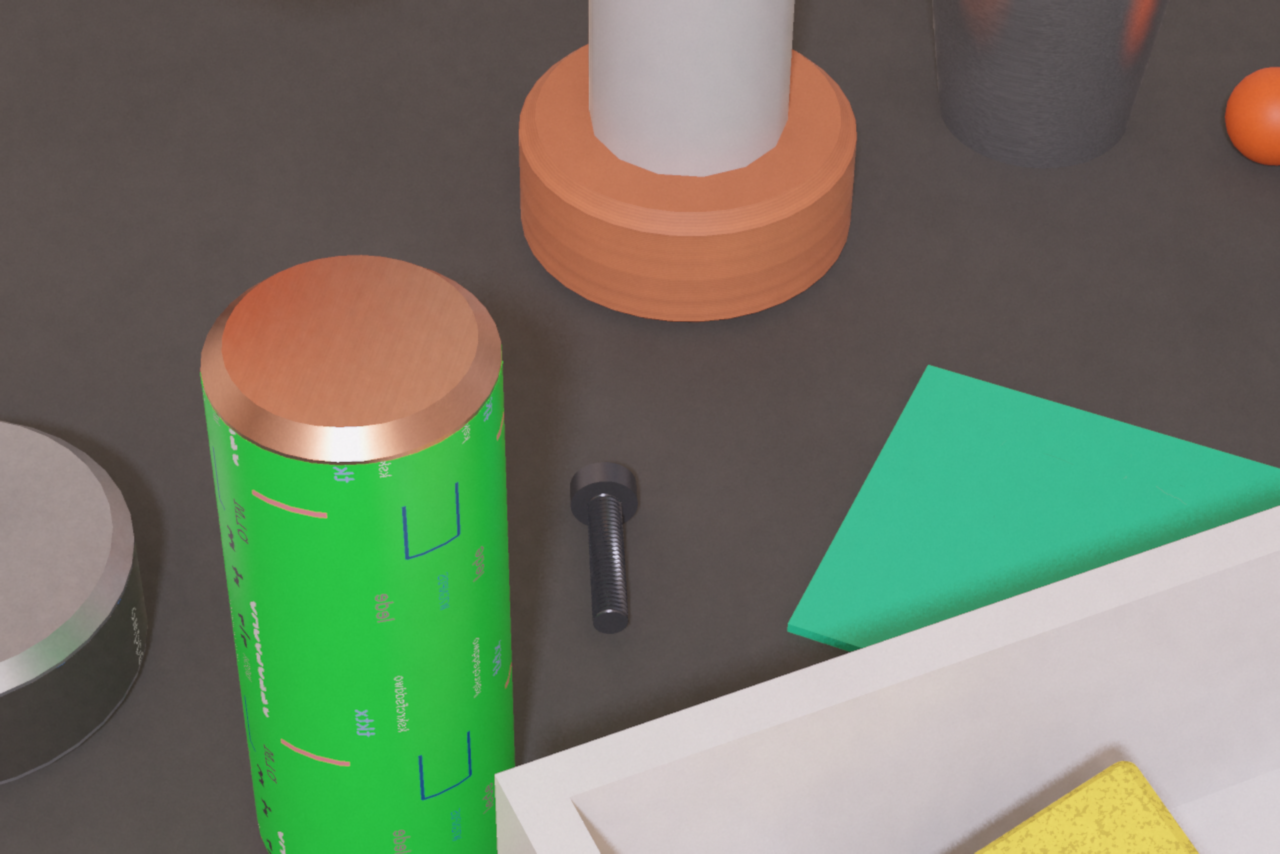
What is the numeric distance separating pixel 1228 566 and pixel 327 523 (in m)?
0.173

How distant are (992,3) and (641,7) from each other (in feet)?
0.330

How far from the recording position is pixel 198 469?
2.252 feet

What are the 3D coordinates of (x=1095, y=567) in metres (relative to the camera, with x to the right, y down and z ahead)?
(0.102, 0.031, 0.663)

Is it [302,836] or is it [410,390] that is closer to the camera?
[410,390]

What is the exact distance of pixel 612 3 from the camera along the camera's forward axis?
686 millimetres

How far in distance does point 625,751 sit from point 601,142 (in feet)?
0.748

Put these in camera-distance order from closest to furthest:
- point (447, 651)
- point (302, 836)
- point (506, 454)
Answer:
point (447, 651) → point (302, 836) → point (506, 454)

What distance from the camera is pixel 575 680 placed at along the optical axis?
0.641 meters

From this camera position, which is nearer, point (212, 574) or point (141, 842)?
point (141, 842)

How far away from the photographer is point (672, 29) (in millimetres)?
681

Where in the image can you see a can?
(365, 554)

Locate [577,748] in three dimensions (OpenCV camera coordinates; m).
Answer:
(-0.011, 0.057, 0.530)

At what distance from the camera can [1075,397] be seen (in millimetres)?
707

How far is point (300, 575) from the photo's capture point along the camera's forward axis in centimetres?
52.6

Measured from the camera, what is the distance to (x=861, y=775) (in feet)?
1.825

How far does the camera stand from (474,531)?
53.2 cm
